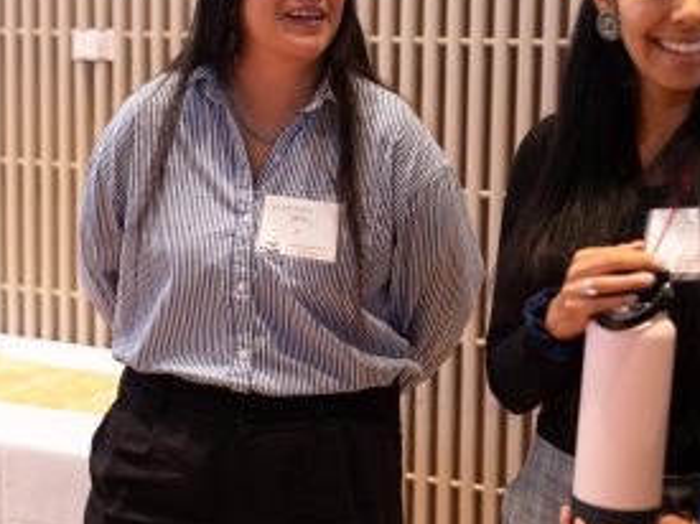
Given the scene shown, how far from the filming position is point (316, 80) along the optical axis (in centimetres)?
217

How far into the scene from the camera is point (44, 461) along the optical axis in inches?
119

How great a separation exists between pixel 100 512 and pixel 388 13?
170 centimetres

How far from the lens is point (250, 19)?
2061 mm

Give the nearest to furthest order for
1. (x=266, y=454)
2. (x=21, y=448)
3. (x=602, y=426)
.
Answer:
(x=602, y=426)
(x=266, y=454)
(x=21, y=448)

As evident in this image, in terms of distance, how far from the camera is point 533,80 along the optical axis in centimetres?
325

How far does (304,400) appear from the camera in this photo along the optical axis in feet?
6.79

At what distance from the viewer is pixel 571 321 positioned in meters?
1.55

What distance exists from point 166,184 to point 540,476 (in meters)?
0.77

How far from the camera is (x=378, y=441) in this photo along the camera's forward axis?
2.14 meters

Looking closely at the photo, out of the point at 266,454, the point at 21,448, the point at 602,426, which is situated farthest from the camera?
the point at 21,448

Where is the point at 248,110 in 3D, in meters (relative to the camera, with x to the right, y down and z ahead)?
(-0.17, -0.25, 2.15)

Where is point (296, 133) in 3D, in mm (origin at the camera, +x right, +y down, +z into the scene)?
(-85, -205, 2109)

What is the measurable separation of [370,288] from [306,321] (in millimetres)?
134

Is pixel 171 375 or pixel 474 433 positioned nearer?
pixel 171 375

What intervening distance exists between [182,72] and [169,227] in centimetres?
26

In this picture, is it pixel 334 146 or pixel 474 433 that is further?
pixel 474 433

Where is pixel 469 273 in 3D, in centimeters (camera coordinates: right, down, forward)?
(20, 2, 223)

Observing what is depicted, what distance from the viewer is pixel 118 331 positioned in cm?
222

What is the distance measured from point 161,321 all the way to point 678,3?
93 cm

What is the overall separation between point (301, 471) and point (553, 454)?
1.54ft

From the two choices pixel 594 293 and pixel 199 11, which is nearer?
pixel 594 293

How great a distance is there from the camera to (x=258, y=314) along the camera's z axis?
2.05 metres
